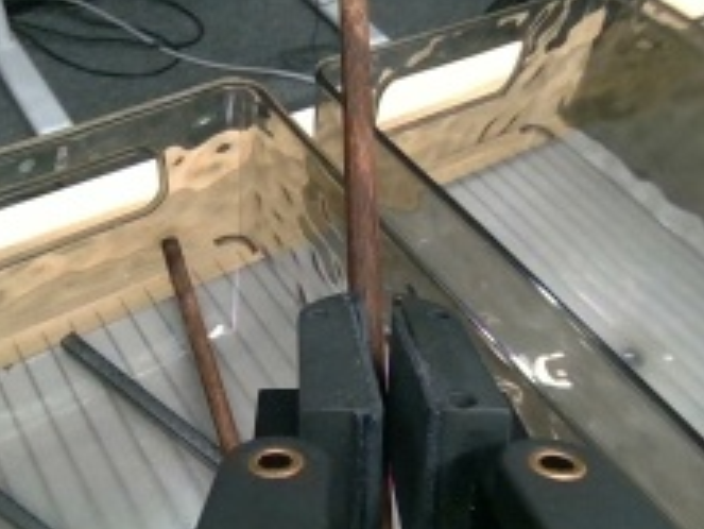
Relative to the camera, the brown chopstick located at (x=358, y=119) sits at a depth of 5.0 inches.
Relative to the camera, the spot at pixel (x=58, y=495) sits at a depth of 8.1 inches.
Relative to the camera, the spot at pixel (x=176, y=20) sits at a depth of 61.8 inches.
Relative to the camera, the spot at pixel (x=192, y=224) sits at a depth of 10.4 inches.
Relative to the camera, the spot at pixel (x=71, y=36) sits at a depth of 58.2 inches.
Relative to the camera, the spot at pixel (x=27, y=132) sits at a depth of 49.9 inches.
